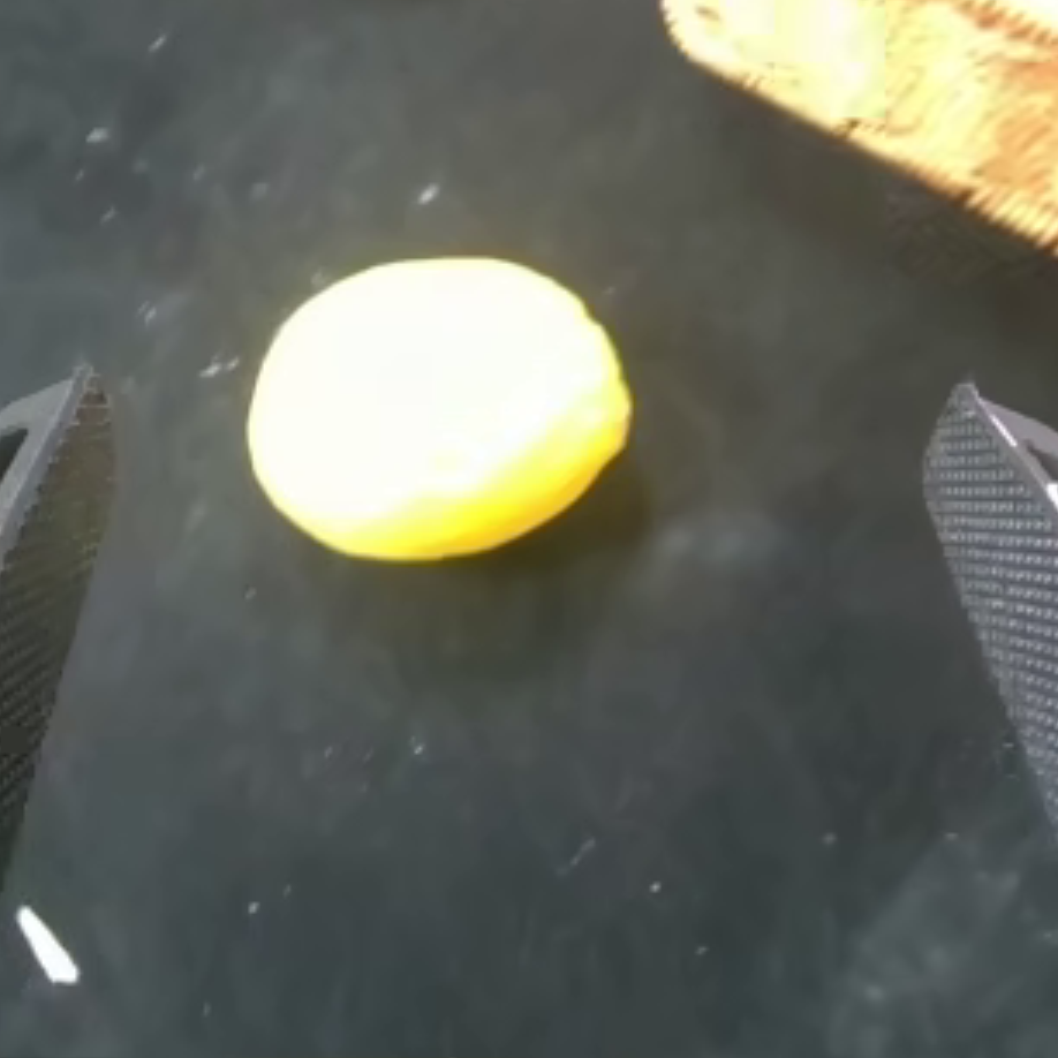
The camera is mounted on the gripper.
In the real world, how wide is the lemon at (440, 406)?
roughly 0.085 m
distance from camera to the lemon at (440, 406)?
roughly 0.230 m
